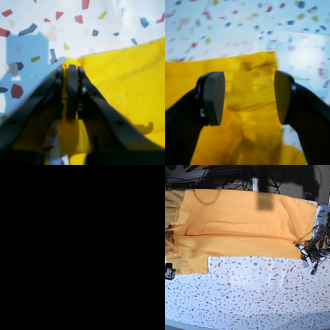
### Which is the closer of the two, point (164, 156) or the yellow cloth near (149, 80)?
point (164, 156)

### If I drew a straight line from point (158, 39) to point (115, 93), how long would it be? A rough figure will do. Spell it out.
three inches

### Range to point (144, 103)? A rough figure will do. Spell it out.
five inches

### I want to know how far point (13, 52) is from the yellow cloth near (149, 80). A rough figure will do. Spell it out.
five inches

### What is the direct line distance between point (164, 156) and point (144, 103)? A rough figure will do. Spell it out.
three inches

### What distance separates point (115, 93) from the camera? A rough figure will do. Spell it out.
five inches

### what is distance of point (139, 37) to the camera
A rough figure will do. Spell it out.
five inches

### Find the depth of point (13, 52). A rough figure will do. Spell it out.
five inches

